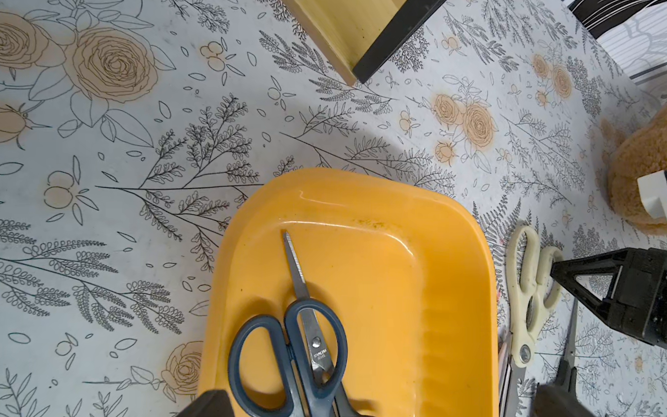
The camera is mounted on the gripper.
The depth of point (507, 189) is 30.9 cm.
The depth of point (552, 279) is 31.7 cm.
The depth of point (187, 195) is 20.1 cm.
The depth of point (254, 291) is 20.2 cm.
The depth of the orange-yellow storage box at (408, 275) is 24.5 cm.
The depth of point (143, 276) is 18.8 cm.
